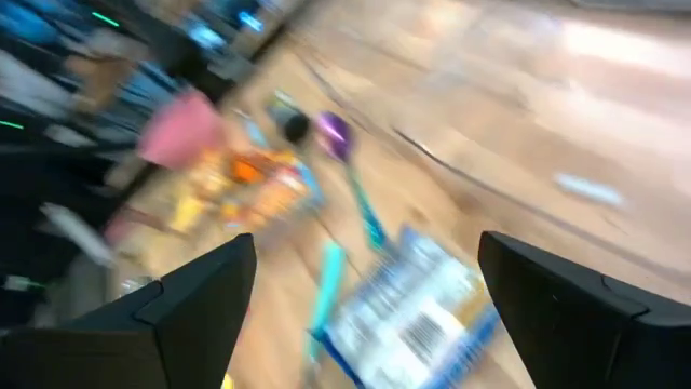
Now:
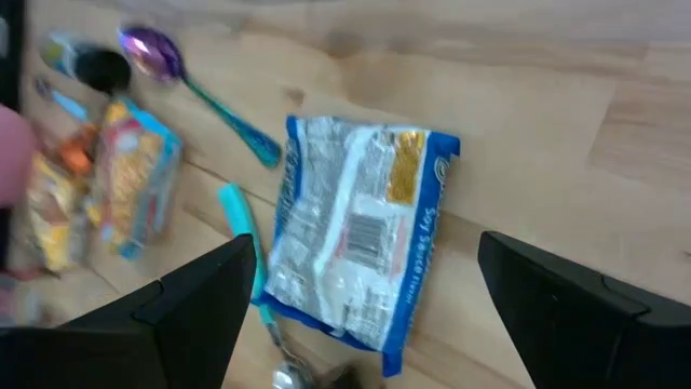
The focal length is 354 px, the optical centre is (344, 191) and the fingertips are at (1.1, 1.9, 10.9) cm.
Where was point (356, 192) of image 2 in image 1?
[431, 299]
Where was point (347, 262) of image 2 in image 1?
[399, 340]
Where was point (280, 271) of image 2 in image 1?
[347, 324]
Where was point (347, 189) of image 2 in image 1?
[425, 293]
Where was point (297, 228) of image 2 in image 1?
[375, 301]
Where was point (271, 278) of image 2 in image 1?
[337, 325]
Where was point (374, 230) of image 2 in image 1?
[430, 330]
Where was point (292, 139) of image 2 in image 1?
[401, 240]
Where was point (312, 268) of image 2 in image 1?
[373, 333]
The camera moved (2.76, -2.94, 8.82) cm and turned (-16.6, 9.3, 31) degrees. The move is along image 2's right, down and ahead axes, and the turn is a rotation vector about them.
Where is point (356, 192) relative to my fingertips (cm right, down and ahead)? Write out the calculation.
Same point in image 1: (431, 299)
Lens distortion: small
With the camera's turn undone = (431, 299) rotated by (16.6, -9.3, -31) degrees = (387, 155)
Parallax in y = 155 - 192 = -37 px
Pixels from centre = 155 - 191 = -36 px
Depth = (focal length * move down - pixels from centre * move ahead) / parallax = (354 * (-2.94) - (-36) * 8.82) / (-37) = (-1040.76 - (-317.52)) / (-37) = -723.24 / (-37) = 19.5 cm
Right of the camera = (x - centre x) * depth / focal length = (356 - 344) * 19.5 / 354 = 0.7 cm
Down from the camera = (y - centre y) * depth / focal length = (192 - 191) * 19.5 / 354 = 0.1 cm
Offset = (right, down, depth) - fingertips = (0.7, 0.1, 19.5) - (1.1, 1.9, 10.9) = (-0.4, -1.8, 8.6) cm
Would the fingertips close on that exact spot? no
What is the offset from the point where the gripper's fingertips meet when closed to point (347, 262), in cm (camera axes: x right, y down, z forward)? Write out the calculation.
Same point in image 1: (399, 340)
Lens distortion: small
With the camera's turn undone = (399, 340) rotated by (16.6, -9.3, -31) degrees = (379, 202)
Parallax in y = 202 - 262 = -60 px
Pixels from centre = 202 - 191 = 11 px
Depth = (focal length * move down - pixels from centre * move ahead) / parallax = (354 * (-2.94) - 11 * 8.82) / (-60) = (-1040.76 - 97.02) / (-60) = -1137.78 / (-60) = 19.0 cm
Right of the camera = (x - centre x) * depth / focal length = (347 - 344) * 19.0 / 354 = 0.2 cm
Down from the camera = (y - centre y) * depth / focal length = (262 - 191) * 19.0 / 354 = 3.8 cm
Offset = (right, down, depth) - fingertips = (0.2, 3.8, 19.0) - (1.1, 1.9, 10.9) = (-0.9, 1.9, 8.1) cm
Would the fingertips close on that exact spot? no
